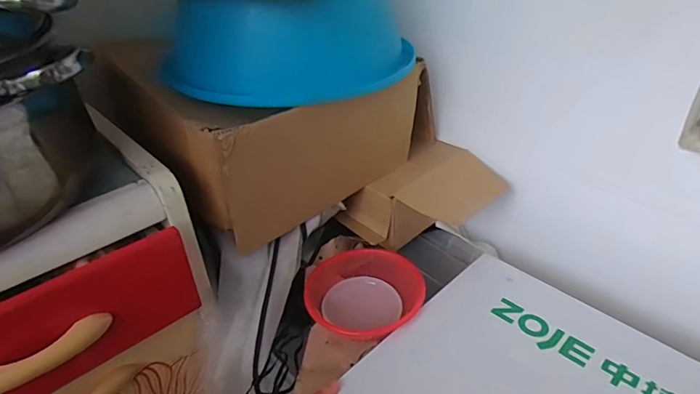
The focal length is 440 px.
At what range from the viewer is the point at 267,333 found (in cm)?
59.4

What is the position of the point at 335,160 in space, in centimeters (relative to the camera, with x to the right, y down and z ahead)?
(-2.1, -5.5, 66.9)

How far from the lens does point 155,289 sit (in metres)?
0.495

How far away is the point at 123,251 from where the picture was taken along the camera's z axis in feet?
1.488

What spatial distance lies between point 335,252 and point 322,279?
0.061 metres

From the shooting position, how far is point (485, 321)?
1.921 ft

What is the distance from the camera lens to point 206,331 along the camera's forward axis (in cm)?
60.4

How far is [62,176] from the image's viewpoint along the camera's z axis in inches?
17.23

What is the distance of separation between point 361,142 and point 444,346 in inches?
12.46

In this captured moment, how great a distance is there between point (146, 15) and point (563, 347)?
26.95 inches

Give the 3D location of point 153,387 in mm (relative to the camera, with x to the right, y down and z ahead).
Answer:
(-259, 251, 585)

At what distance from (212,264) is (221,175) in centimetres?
13.0

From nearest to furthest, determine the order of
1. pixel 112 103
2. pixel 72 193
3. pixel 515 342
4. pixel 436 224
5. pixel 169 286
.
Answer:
pixel 72 193
pixel 169 286
pixel 515 342
pixel 112 103
pixel 436 224

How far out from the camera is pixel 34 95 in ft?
1.286

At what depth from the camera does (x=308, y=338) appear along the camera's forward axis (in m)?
0.621

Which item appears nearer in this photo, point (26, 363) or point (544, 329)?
point (26, 363)

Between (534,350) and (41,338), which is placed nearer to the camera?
(41,338)

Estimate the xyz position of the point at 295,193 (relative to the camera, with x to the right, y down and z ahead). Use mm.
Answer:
(-79, -6, 639)

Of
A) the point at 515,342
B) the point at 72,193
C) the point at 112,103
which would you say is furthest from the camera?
the point at 112,103

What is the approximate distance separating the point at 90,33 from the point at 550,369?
65.6cm

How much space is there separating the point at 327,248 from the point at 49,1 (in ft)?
1.536

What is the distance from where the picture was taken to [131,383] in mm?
554

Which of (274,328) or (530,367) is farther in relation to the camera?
(274,328)
